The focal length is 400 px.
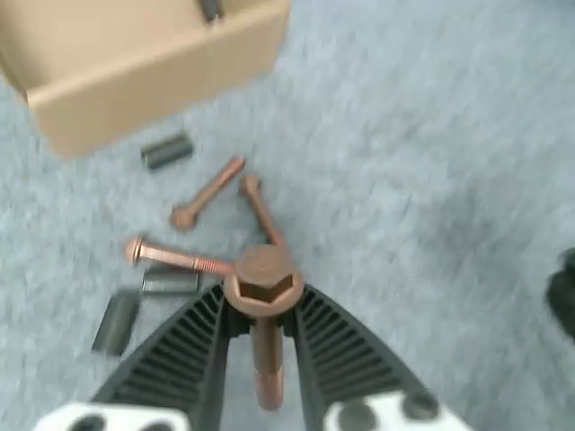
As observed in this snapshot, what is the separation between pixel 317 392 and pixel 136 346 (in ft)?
0.68

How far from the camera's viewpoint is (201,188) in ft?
1.00

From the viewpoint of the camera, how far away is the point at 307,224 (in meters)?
0.31

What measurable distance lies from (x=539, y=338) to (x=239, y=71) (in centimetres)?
31.8

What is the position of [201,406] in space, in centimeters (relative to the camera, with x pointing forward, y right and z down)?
(8.1, -1.7, 3.8)

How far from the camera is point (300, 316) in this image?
0.352 ft

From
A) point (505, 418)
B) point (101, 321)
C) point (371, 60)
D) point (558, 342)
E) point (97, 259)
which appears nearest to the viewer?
point (101, 321)

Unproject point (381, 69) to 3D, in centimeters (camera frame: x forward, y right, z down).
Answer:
(38.6, 9.0, -13.9)

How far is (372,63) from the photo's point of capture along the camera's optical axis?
1.267 feet

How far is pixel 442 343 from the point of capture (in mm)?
303

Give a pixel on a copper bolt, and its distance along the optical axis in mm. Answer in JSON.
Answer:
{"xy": [267, 363], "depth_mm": 132}

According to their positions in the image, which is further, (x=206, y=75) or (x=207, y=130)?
(x=207, y=130)

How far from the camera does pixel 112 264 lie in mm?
271

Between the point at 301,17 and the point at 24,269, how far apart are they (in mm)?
314

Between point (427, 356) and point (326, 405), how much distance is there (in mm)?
246

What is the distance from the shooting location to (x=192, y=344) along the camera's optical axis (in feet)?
0.32

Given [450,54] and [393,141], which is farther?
[450,54]

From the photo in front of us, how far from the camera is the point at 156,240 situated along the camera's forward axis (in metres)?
0.28
